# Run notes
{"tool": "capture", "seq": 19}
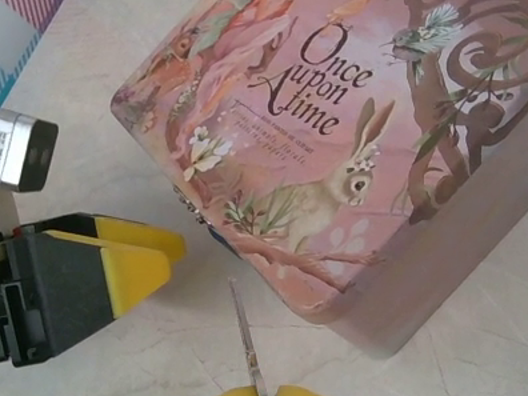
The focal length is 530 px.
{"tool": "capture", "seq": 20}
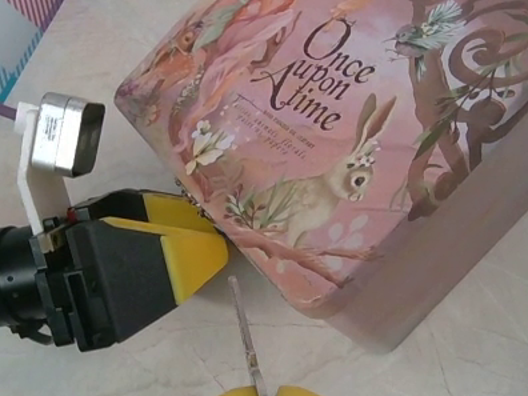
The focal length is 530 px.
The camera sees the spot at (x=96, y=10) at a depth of 0.693 meters.
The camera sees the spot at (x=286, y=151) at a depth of 0.257 meters.
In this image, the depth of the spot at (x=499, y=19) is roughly 0.227 meters.
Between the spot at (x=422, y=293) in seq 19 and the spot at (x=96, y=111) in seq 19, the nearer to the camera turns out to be the spot at (x=422, y=293) in seq 19.
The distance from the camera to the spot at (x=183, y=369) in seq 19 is 0.336 meters.
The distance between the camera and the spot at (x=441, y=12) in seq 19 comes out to 0.247 meters.
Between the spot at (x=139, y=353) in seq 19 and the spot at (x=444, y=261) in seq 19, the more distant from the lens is the spot at (x=139, y=353) in seq 19.
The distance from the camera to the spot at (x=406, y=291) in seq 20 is 0.239 meters.
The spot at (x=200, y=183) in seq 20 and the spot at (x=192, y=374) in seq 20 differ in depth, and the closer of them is the spot at (x=200, y=183) in seq 20.
